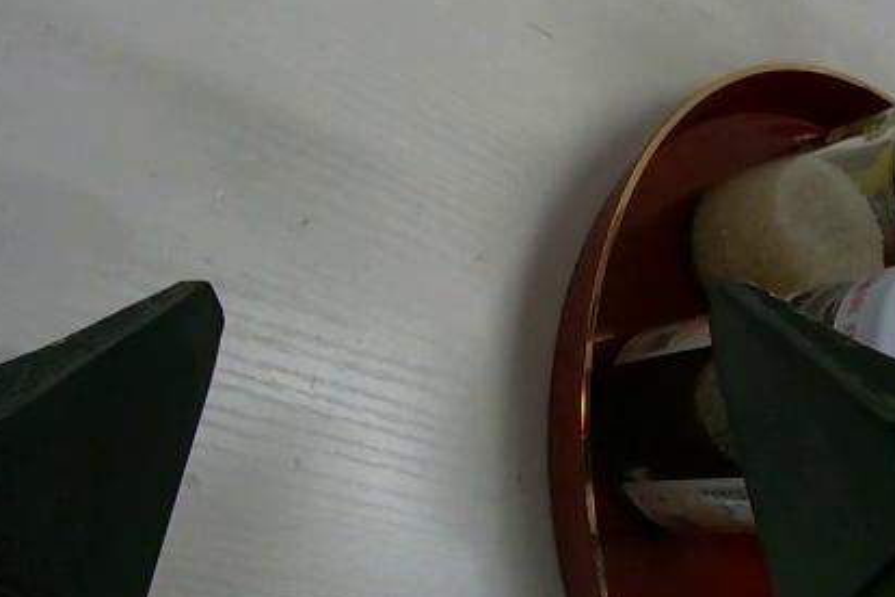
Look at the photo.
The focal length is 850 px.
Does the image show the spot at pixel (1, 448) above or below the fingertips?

In the image, the spot at pixel (1, 448) is below the fingertips.

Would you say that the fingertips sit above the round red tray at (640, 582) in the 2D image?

Yes.

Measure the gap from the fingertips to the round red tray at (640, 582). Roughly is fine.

Measured from the fingertips, the round red tray is 142 mm away.

